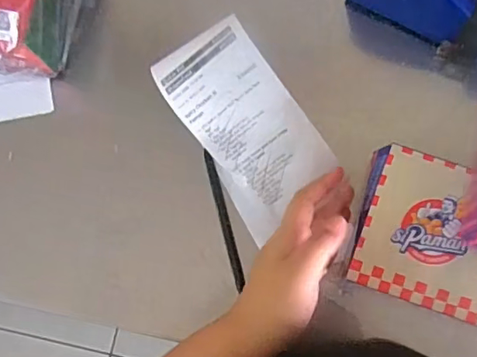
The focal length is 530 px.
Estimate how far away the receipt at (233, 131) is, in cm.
42.0
